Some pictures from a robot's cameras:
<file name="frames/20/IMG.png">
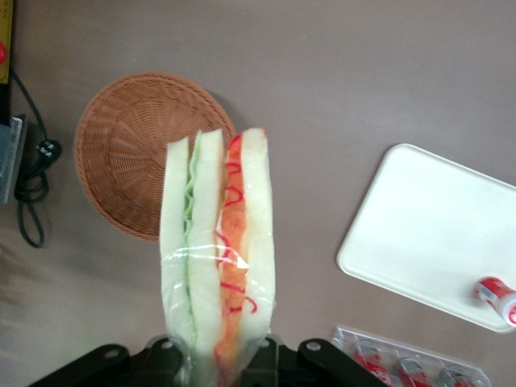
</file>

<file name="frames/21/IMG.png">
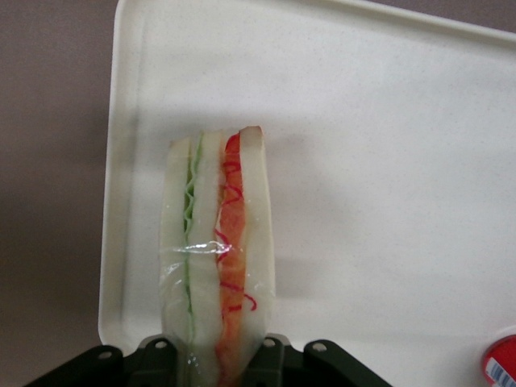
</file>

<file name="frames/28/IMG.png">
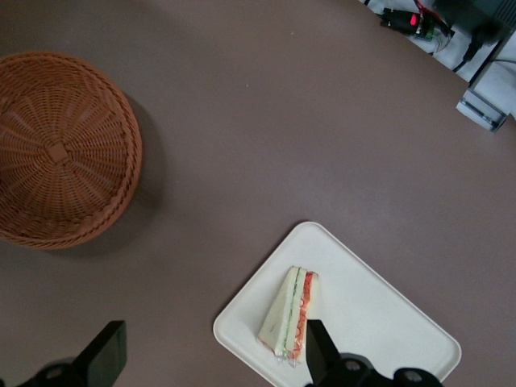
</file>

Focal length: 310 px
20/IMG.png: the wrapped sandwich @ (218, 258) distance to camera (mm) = 125
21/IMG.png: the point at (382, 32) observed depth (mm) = 168
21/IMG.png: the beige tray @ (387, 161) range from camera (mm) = 188
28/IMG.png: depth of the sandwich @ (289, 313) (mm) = 491
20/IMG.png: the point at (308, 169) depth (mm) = 570
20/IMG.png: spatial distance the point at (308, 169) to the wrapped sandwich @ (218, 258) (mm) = 464
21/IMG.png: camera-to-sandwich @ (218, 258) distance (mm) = 131
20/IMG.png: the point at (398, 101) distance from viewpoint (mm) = 534
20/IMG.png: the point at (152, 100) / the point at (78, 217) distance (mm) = 286
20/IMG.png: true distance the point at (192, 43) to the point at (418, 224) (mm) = 518
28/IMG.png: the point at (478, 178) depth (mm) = 527
